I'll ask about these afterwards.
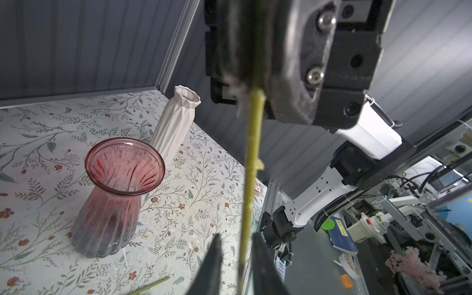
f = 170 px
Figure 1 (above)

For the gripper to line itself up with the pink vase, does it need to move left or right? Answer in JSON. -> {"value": "left"}
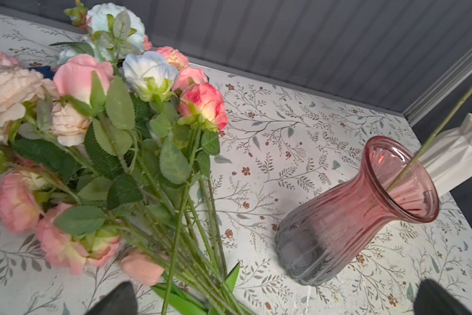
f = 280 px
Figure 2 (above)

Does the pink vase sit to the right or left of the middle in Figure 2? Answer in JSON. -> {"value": "right"}
